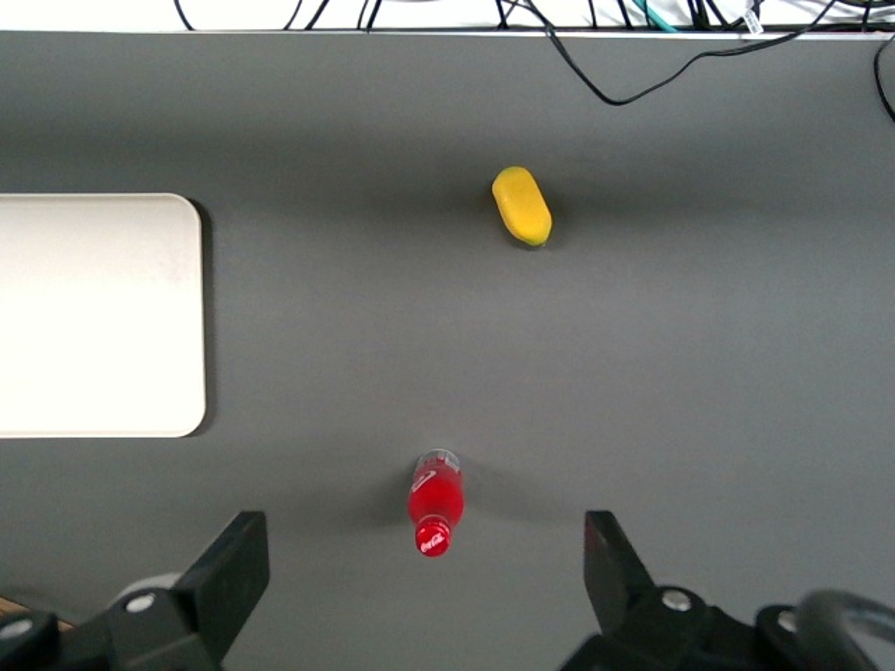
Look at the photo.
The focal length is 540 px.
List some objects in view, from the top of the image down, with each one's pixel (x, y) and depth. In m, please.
1. yellow toy fruit: [525, 213], 0.547 m
2. white tray: [101, 295], 0.591 m
3. red soda bottle: [437, 495], 0.475 m

